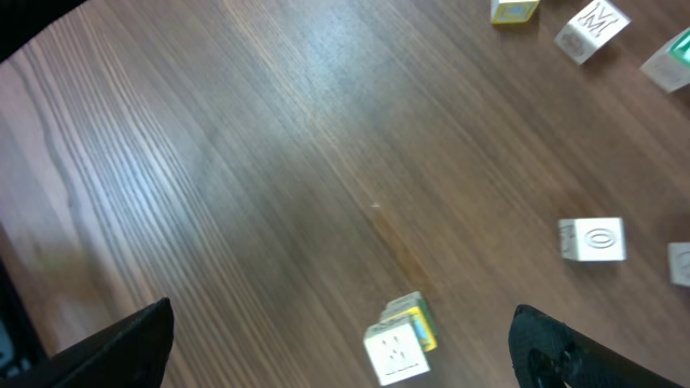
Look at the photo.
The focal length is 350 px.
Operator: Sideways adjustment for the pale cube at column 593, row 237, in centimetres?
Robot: right: 17.9
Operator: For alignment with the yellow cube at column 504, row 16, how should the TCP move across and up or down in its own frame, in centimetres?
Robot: right: 13.5, then up: 8.5
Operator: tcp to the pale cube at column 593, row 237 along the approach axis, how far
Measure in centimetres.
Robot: 14.1
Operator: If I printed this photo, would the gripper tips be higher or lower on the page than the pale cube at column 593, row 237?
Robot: lower
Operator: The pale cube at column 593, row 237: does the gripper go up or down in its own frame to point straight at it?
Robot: down
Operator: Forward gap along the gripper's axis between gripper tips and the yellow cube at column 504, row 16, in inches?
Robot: 10.1
